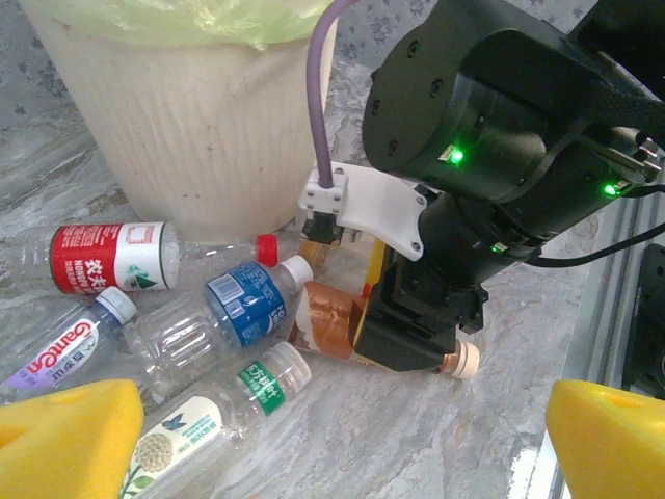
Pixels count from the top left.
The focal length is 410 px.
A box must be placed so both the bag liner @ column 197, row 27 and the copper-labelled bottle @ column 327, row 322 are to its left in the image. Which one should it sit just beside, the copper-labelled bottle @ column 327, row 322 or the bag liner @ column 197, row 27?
the copper-labelled bottle
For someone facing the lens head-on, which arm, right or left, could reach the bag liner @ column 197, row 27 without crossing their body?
right
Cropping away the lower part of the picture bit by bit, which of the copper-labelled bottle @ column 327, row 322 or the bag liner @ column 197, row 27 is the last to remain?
the bag liner
